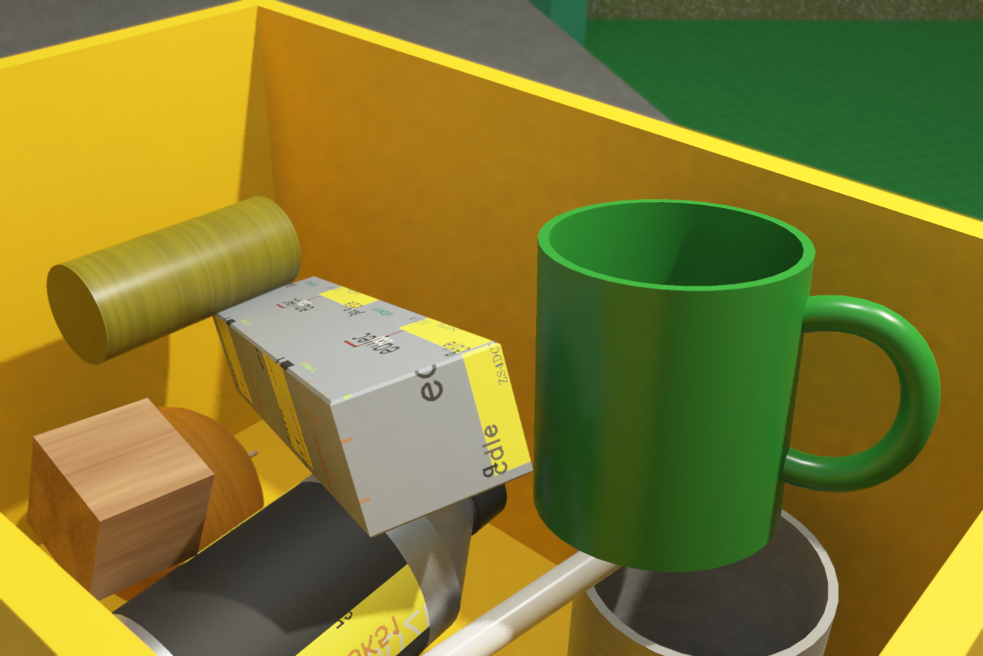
[request] What gripper opening do I need for the cube at pixel x=117, y=497 (centimetres)?
[reply] 4.9 cm
[request] In this picture, how far from the camera is the cube at pixel x=117, y=497 (centimetres)?
[reply] 26.6 cm
[request] Would a ruler show the mug at pixel x=692, y=381 as wider than 20 cm?
[reply] nope
[request] check: width of the cylinder at pixel x=171, y=278 < 2 cm?
[reply] nope
[request] What would the cylinder at pixel x=171, y=278 measure tip to tip (centimetres)?
[reply] 9.7 cm
